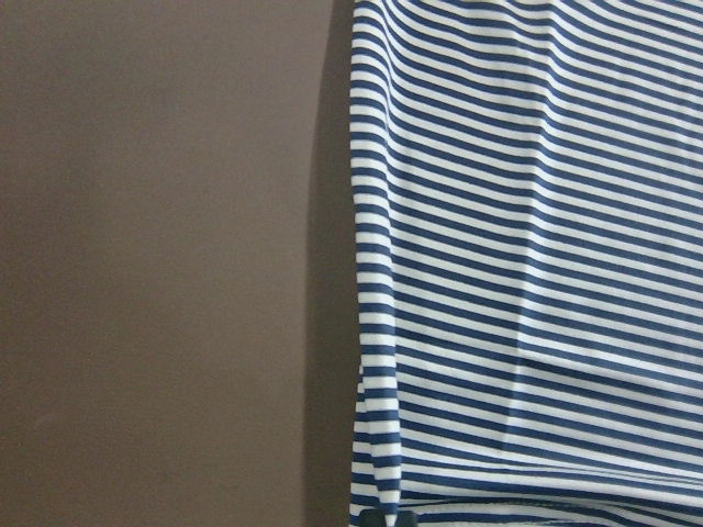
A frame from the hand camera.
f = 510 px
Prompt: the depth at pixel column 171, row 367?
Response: ~17.1 centimeters

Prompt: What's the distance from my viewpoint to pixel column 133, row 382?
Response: ~16.9 centimeters

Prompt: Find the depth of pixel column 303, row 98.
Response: ~18.9 centimeters

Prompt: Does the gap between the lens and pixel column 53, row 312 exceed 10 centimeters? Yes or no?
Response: Yes

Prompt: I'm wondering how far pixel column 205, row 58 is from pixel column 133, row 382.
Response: ~11.7 centimeters

